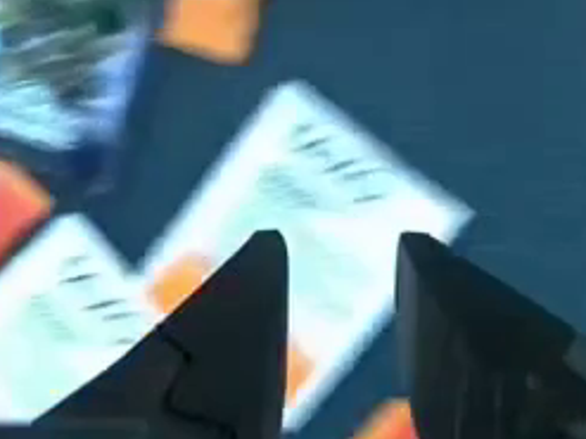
> Find the depth of pixel 411,8. Answer in mm.
232
> Find the distance between pixel 155,107 and the camera. Answer in mm.
235
> depth of pixel 485,96
Answer in mm.
231
> Does pixel 390,179 fall at a range of less than 500 millimetres from the camera? Yes or no?
Yes.
> In this photo, does pixel 257,1 lie less than 570 millimetres from the point the shot was taken from? Yes or no?
Yes.
